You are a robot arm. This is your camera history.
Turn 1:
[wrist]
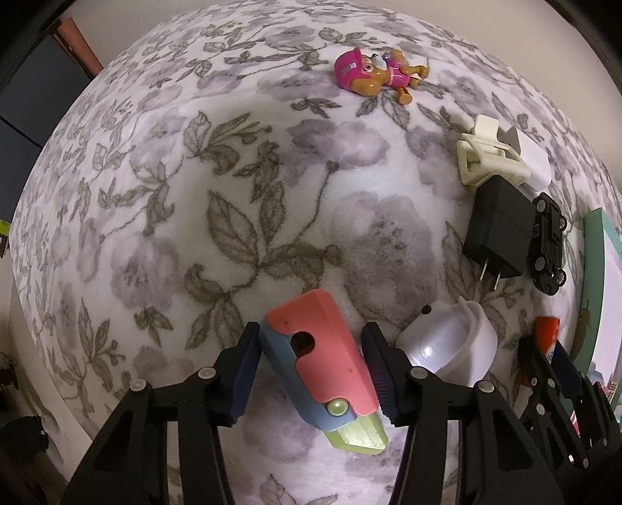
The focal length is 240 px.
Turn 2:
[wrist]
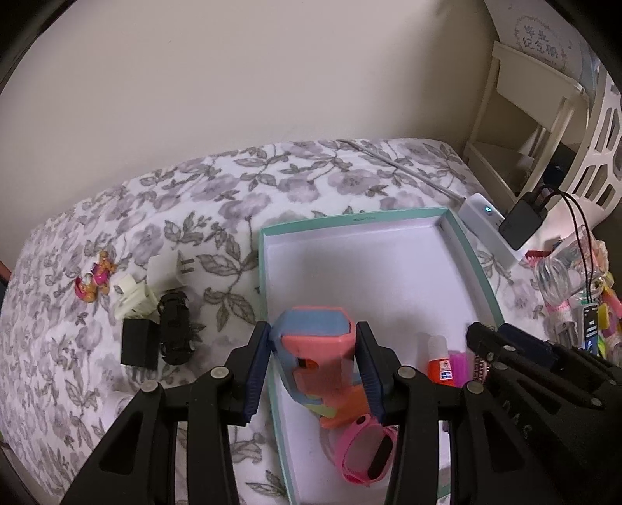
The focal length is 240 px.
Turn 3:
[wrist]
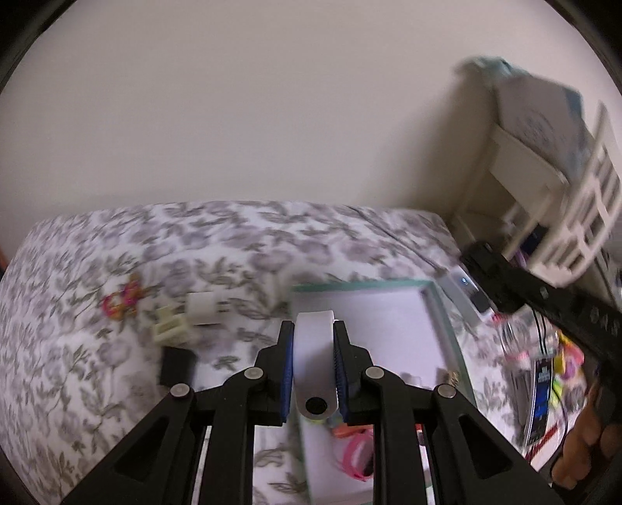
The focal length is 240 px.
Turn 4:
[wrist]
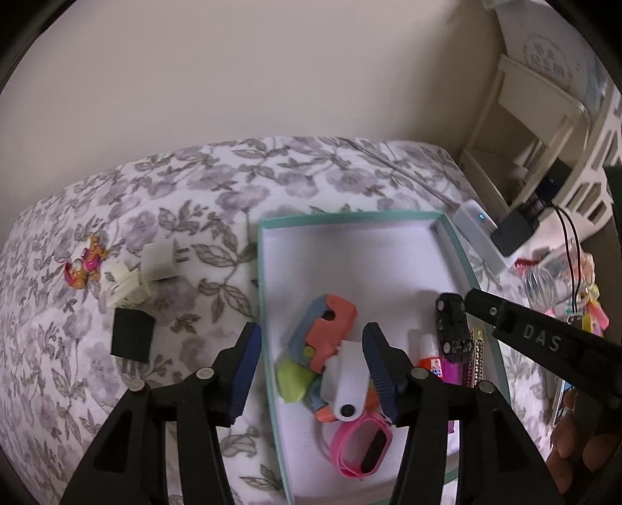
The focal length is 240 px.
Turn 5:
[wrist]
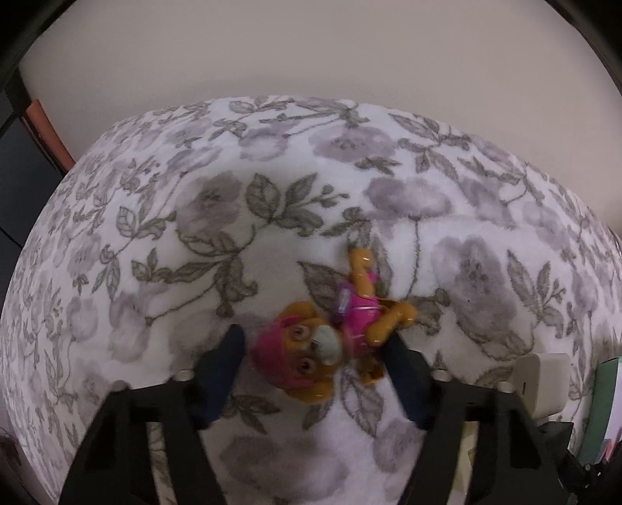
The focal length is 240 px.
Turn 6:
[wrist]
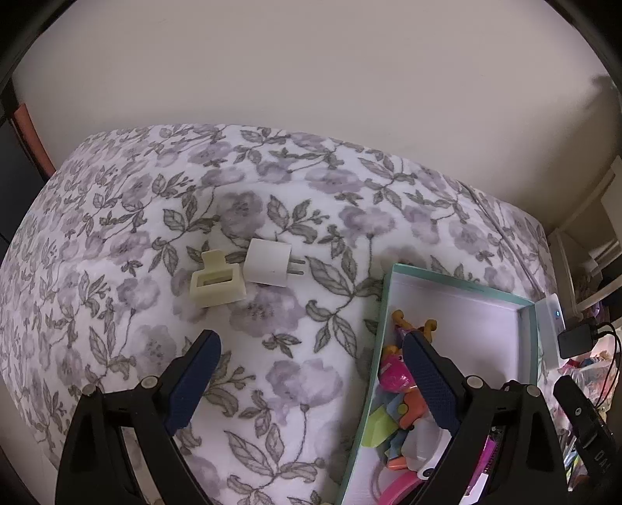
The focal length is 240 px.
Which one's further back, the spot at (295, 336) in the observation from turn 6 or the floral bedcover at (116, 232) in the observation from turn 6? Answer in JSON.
{"value": "floral bedcover at (116, 232) in the observation from turn 6"}
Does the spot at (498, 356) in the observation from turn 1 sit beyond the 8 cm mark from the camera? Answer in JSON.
{"value": true}
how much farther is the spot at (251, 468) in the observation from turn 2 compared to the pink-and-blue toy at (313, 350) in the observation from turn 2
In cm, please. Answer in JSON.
{"value_cm": 5.1}
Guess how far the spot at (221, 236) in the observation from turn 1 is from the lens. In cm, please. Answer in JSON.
{"value_cm": 13.6}
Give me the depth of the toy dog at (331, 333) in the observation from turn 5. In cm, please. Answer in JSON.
{"value_cm": 9.7}
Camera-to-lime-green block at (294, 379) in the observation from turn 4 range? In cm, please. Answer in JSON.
{"value_cm": 18.0}
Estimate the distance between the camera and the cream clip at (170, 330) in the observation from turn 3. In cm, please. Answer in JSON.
{"value_cm": 25.2}
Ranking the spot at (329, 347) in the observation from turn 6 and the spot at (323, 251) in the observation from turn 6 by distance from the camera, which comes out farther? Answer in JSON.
{"value": "spot at (323, 251) in the observation from turn 6"}
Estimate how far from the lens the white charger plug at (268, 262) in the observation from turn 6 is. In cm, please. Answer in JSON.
{"value_cm": 22.3}
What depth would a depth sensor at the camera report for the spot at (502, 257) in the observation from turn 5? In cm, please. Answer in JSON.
{"value_cm": 13.2}
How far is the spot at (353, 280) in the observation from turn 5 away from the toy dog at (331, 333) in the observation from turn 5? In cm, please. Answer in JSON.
{"value_cm": 3.1}
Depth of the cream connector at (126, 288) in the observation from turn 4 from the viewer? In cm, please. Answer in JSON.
{"value_cm": 19.5}
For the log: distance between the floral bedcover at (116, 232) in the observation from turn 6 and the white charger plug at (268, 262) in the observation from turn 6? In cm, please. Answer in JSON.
{"value_cm": 24.9}
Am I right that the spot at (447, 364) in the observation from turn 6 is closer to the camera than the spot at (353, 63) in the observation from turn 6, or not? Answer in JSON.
{"value": true}
